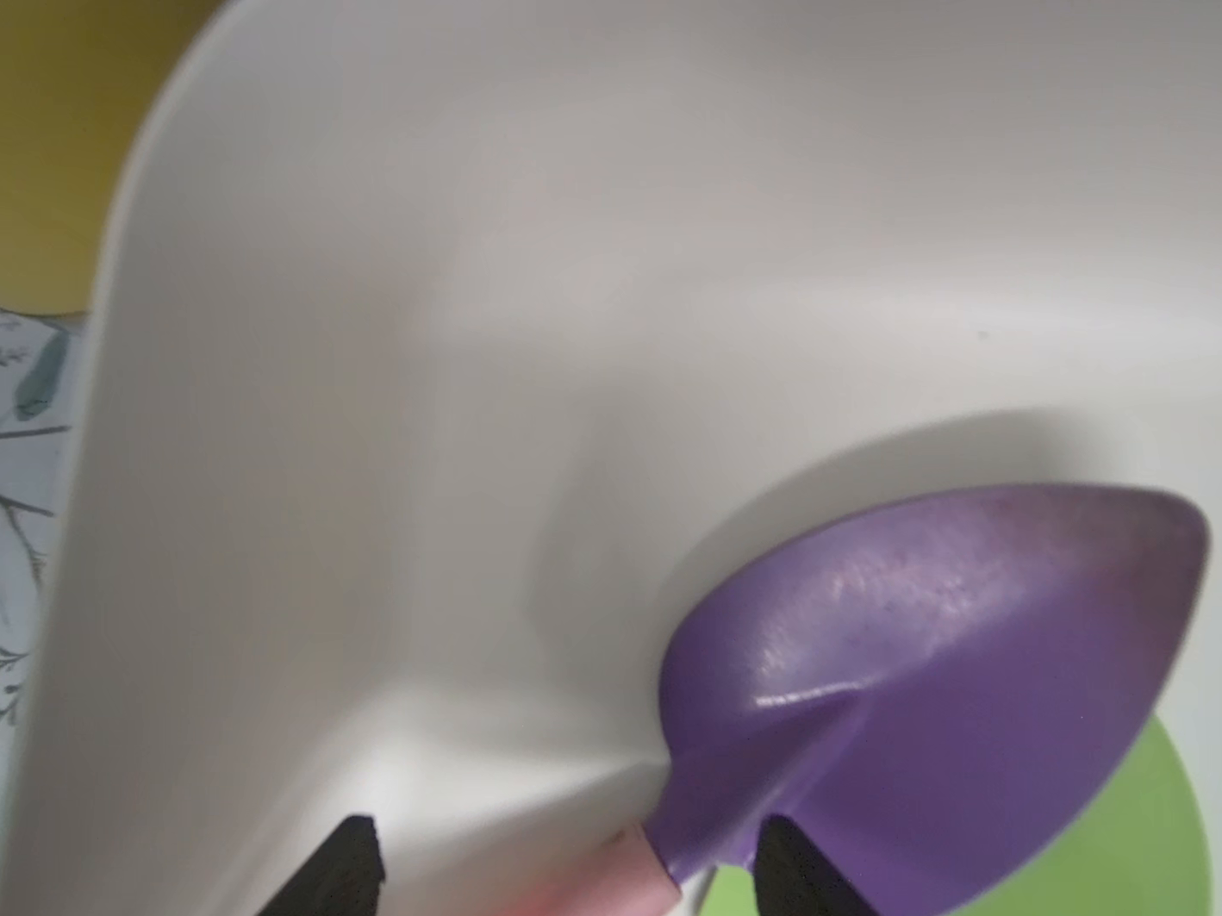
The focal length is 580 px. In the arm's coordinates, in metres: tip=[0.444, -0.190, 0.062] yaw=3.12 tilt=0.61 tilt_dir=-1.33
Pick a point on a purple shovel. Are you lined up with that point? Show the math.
Purple shovel: pixel (911, 680)
Where the gripper would land, going straight down: (596, 762)
Error right in the picture: about 0.067 m
Error up in the picture: about 0.020 m
Picture right, in the arm's axes = (cos(yaw), sin(yaw)) = (cos(3.12), sin(3.12)) = (-1.000, 0.022)
Picture up, in the arm's axes = (-sin(yaw), cos(yaw)) = (-0.022, -1.000)
Move = error right * picture right + error up * picture up = 0.067 * (-1.000, 0.022) + 0.020 * (-0.022, -1.000) = (-0.067, -0.019) m
Goal = tip + move = (0.444, -0.190) + (-0.067, -0.019) = (0.377, -0.209) m
Distance to move = sqrt((-0.067)^2 + (-0.019)^2) = 0.070 m
Lined up (within 0.02 m)? 0.070 >= 0.02, so no
